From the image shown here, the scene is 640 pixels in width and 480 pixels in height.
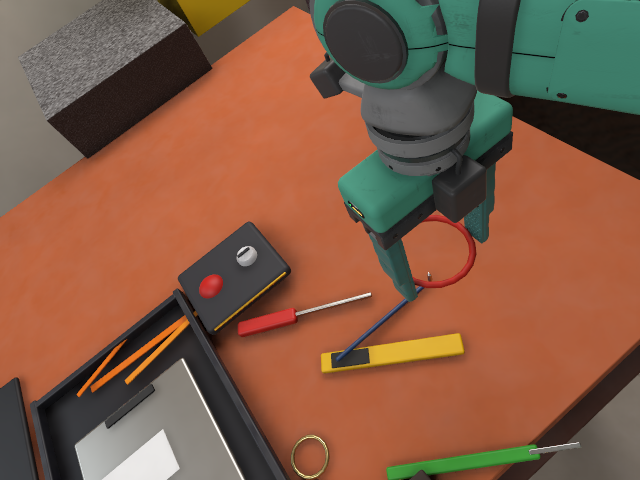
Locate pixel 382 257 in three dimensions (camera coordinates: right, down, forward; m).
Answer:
(0.054, 0.015, 0.380)

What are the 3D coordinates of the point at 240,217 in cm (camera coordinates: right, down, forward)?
(-13.8, -3.9, 76.7)

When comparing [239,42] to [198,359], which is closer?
[198,359]

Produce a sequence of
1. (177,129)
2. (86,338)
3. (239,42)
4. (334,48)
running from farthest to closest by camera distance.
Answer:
(239,42), (177,129), (86,338), (334,48)

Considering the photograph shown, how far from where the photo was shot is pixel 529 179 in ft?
2.071

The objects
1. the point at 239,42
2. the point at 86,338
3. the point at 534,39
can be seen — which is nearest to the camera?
the point at 534,39

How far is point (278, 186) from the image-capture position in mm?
779

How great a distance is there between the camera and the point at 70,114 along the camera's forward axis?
3.079 feet

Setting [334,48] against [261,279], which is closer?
[334,48]

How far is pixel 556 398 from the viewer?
47.8 cm

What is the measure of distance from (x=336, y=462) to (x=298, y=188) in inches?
16.97

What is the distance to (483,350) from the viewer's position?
1.729ft

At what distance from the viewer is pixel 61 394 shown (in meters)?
0.672

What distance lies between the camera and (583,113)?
108.6 cm

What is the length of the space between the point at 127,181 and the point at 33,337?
344mm

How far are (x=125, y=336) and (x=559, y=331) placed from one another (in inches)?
23.69

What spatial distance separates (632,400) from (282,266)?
0.964 meters

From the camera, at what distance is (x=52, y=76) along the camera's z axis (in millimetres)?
1026

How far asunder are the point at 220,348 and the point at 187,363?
0.050m

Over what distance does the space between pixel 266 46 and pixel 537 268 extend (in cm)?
79.3

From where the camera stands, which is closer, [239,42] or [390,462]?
[390,462]

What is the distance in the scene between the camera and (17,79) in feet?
4.223

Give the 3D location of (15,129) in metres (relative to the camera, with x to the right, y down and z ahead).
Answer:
(-0.938, -0.340, 1.359)
